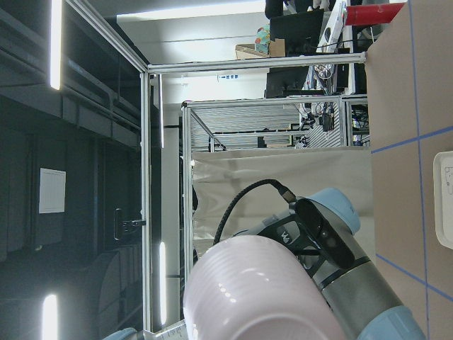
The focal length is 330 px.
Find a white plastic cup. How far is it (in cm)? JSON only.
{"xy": [249, 292], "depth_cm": 20.8}
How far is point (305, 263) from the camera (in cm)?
38.1
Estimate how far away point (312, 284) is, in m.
0.232
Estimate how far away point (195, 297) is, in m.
0.235
